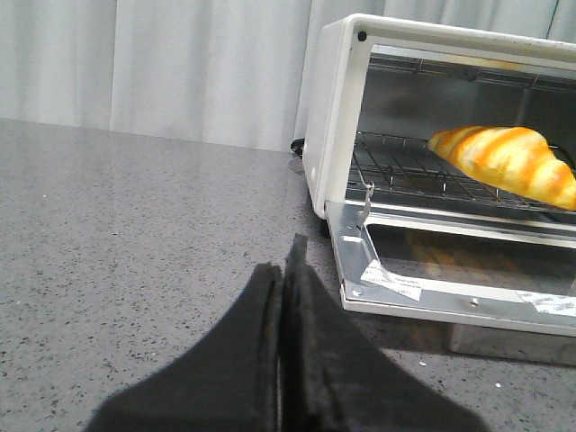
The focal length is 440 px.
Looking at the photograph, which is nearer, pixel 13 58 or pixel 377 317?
pixel 377 317

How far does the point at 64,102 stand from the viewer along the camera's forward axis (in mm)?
741

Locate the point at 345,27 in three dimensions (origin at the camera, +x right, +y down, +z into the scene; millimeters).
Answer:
(45, -136, 357)

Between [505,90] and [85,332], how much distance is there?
1.872 ft

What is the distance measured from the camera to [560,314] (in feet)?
0.917

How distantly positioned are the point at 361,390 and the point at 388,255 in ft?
1.179

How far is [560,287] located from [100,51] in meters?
0.704

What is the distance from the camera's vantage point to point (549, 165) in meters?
0.370

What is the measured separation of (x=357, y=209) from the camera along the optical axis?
406 millimetres

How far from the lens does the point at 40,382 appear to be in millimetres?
219

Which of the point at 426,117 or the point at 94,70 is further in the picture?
the point at 94,70

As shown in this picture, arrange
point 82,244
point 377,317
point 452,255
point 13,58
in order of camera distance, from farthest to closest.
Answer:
point 13,58 → point 452,255 → point 82,244 → point 377,317

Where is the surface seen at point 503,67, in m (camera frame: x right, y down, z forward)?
(0.184, -0.110, 0.381)

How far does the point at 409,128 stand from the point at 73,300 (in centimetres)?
48.7

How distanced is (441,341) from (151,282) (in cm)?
20.5

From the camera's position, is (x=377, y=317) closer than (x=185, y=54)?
Yes

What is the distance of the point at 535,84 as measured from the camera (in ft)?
1.536

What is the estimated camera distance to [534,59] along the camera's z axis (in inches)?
14.43

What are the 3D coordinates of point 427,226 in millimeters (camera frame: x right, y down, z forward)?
(123, 27, 392)

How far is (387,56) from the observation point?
1.305 ft

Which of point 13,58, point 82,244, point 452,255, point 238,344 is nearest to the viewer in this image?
point 238,344

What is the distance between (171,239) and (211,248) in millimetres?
38

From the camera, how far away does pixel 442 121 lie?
2.037 feet
